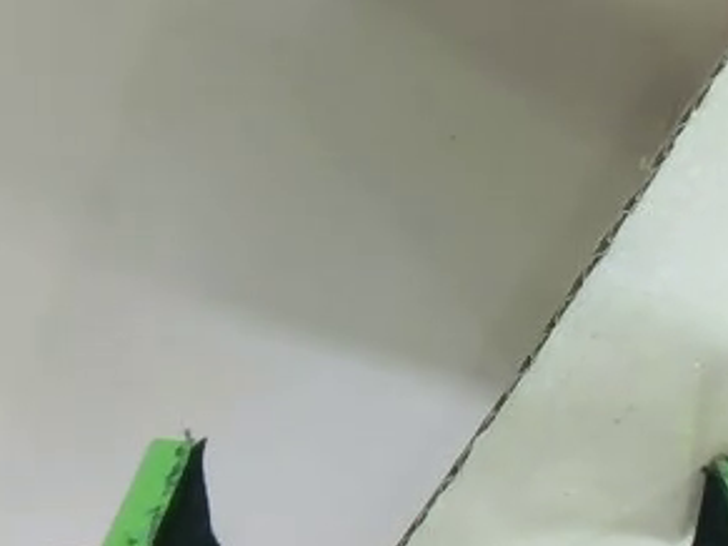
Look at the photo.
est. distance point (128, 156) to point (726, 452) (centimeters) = 15.5
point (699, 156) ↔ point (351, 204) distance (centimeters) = 13.8
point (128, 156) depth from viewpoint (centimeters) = 21.9
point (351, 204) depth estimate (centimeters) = 23.6
